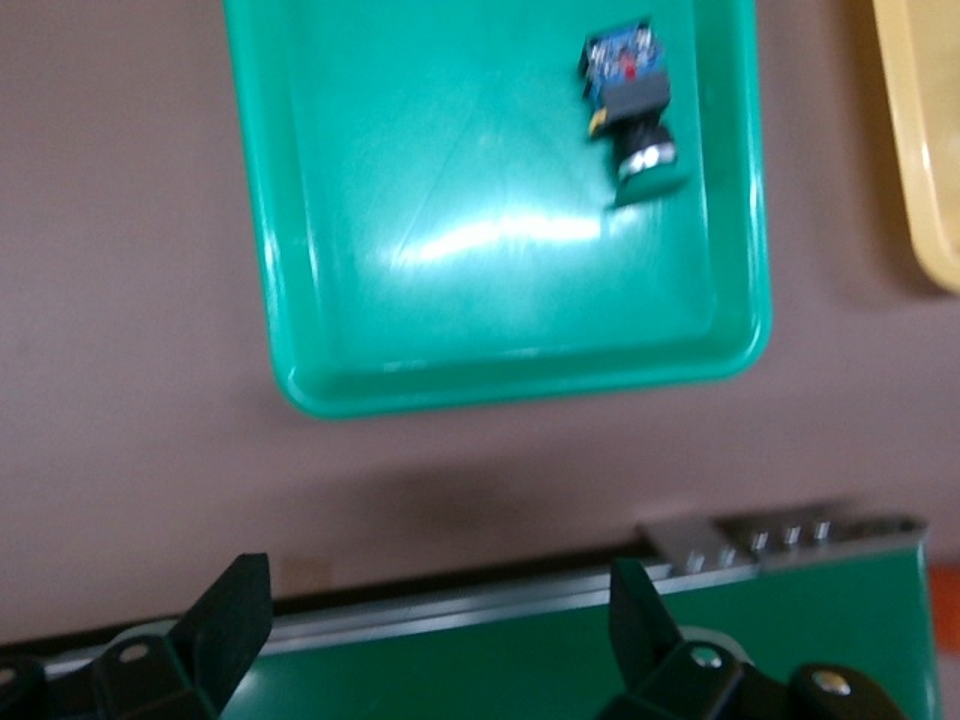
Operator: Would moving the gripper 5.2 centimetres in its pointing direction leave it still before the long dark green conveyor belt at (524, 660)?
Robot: yes
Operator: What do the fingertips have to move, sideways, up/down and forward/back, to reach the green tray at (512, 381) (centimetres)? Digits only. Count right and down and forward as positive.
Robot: (3, -3, 14)
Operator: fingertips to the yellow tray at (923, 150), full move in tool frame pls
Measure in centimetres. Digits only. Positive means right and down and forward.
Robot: (22, -15, 13)
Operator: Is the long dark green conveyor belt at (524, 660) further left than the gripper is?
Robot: no
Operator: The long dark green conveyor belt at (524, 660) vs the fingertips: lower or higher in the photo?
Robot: lower
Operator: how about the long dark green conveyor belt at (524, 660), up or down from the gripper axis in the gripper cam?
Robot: down
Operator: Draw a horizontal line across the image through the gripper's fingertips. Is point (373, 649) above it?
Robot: no
